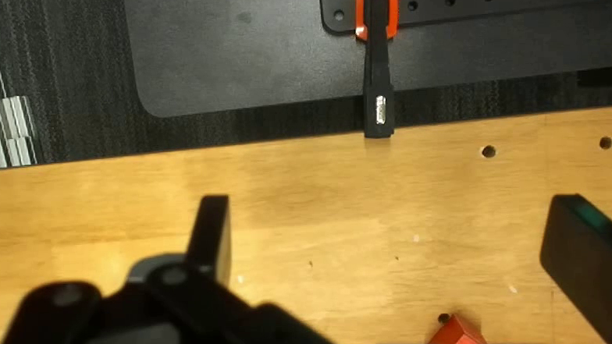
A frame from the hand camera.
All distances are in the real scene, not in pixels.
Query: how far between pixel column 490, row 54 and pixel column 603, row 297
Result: 34.2 cm
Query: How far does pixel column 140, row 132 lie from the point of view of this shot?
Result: 148.3 cm
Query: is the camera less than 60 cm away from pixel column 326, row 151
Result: yes
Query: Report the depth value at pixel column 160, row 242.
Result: 47.9 cm
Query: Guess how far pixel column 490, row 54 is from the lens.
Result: 44.6 cm
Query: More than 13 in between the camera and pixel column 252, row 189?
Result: yes
